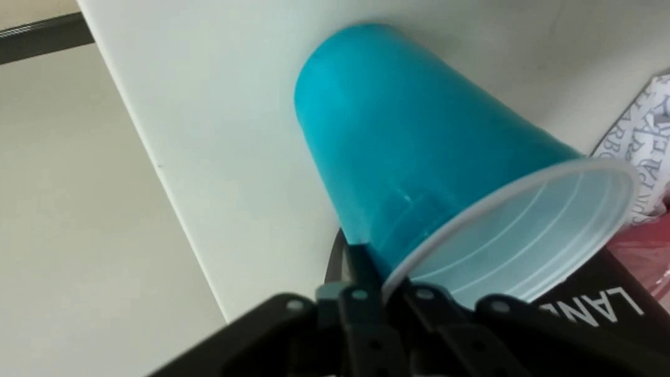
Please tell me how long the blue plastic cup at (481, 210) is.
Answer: 13cm
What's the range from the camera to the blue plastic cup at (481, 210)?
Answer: 12cm
